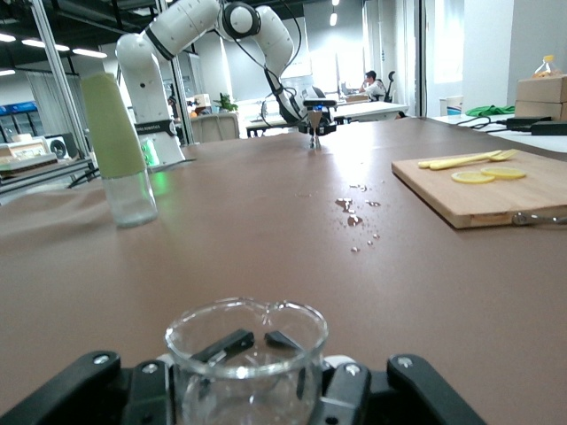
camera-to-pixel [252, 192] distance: 66.2 cm.
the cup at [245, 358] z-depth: 14.0 cm.
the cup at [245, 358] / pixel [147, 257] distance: 32.2 cm.
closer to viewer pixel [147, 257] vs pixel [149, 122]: Pixel [147, 257].
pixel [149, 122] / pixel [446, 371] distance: 107.7 cm.
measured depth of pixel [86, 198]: 76.9 cm.
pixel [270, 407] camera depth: 9.8 cm.
